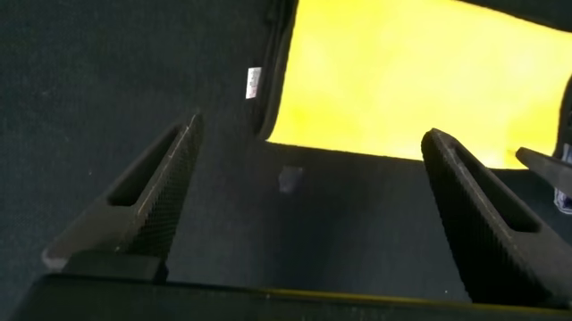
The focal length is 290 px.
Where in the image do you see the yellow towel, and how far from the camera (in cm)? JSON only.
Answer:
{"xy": [420, 80], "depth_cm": 25.8}

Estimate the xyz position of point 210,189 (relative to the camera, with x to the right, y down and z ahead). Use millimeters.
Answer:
(-61, 26, 252)

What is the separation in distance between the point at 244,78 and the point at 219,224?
0.130 meters

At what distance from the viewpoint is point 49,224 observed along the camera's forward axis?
0.227 meters

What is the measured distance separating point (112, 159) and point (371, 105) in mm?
220

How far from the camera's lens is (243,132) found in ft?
0.808

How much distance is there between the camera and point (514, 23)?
0.867 ft

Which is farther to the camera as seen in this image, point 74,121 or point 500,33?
point 500,33

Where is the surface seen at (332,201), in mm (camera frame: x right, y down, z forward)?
(50, 42, 282)

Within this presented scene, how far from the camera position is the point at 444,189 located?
4.18 inches

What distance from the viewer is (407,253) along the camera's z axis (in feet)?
1.049

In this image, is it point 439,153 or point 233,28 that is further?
point 233,28

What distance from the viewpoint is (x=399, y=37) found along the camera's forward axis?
9.59 inches

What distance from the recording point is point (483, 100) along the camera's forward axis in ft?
0.913

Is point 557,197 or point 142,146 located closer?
point 142,146

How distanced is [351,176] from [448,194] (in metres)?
0.177

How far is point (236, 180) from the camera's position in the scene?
25.5 centimetres

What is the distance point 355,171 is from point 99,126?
223 millimetres
